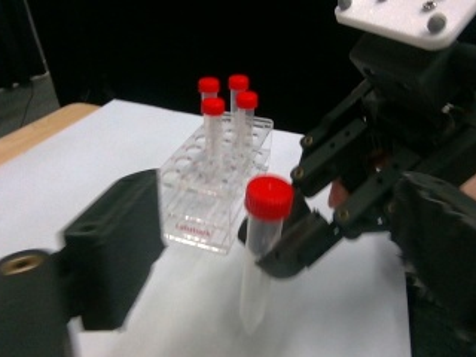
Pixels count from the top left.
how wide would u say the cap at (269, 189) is 2.0 centimetres
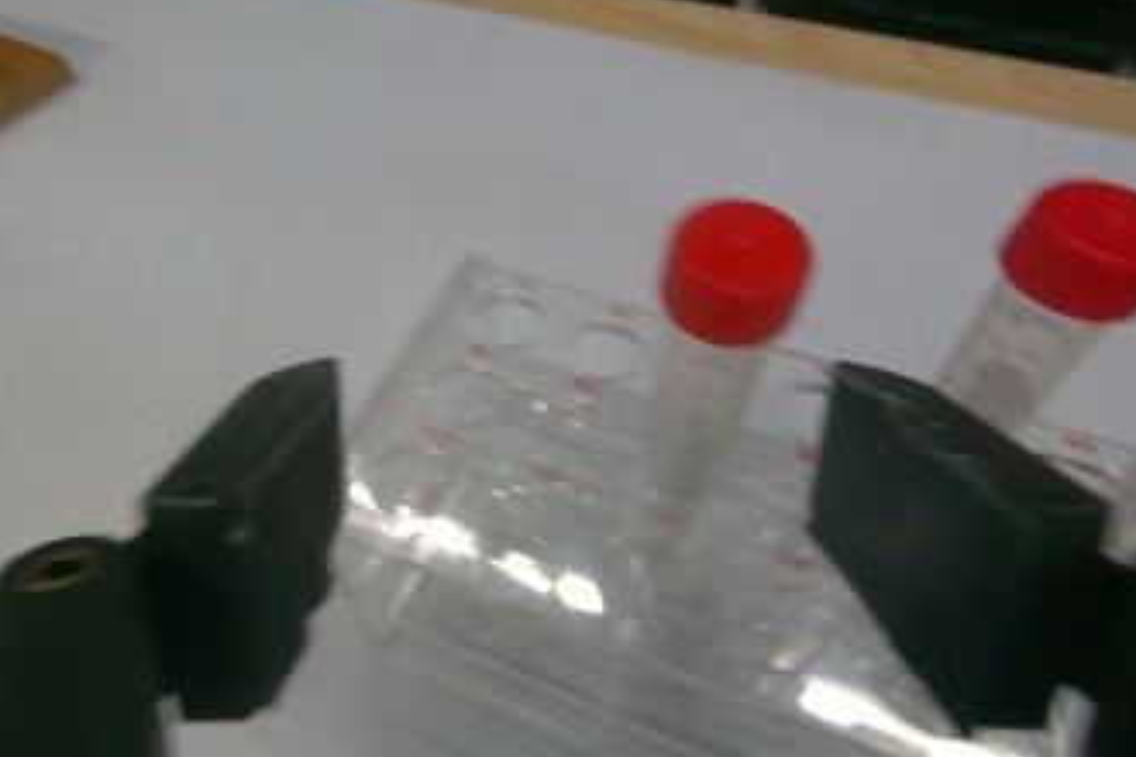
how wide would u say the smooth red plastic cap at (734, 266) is 1.8 centimetres
